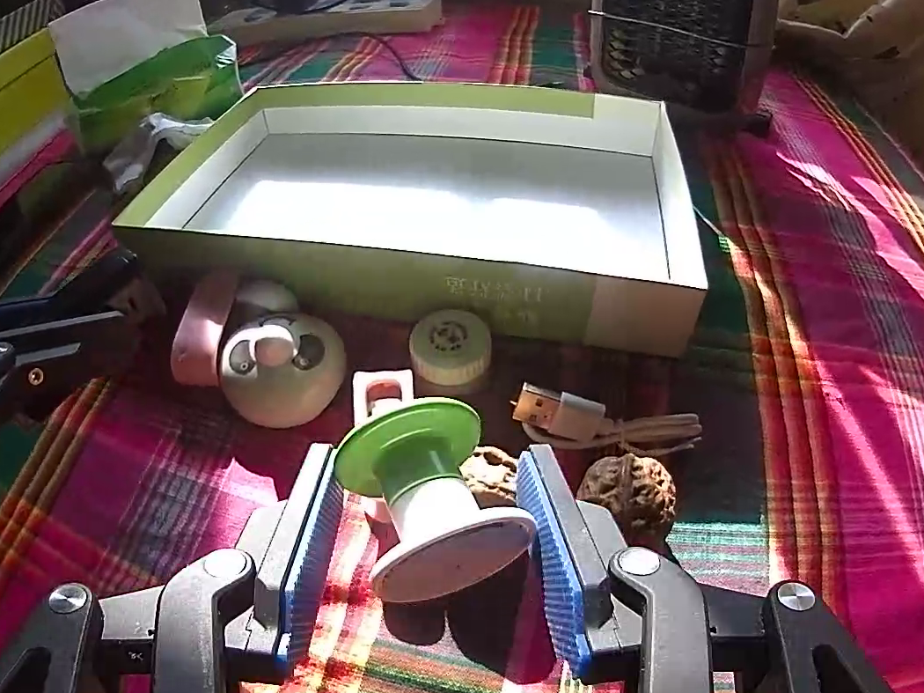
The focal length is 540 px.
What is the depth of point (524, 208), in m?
0.25
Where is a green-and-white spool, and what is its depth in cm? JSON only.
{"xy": [431, 495], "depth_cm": 9.8}
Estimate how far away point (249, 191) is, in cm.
28.0
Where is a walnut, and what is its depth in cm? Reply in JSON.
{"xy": [627, 489], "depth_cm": 12.9}
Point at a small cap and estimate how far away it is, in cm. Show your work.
Pixel: (448, 345)
Endpoints: (409, 352), (491, 352)
Size in pixels = 491 - 409 = 82 px
True size: about 2.6 cm
Distance = focal length * true size / size in pixels = 540 * 2.6 / 82 = 17.1 cm
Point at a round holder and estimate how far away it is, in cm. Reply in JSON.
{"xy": [282, 368], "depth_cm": 17.5}
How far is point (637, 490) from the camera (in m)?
0.13
